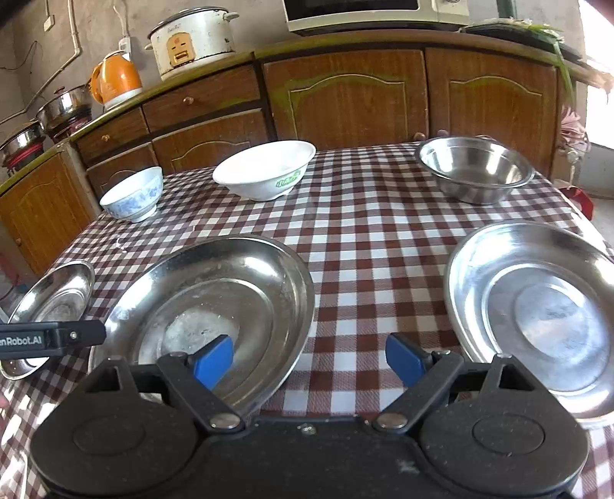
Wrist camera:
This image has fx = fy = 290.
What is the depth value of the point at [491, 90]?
About 46.0 cm.
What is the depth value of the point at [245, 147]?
About 69.1 cm.
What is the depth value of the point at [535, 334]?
About 16.3 cm.
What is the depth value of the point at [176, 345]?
About 22.3 cm.
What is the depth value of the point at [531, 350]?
About 15.5 cm.
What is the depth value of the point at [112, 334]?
About 22.1 cm.
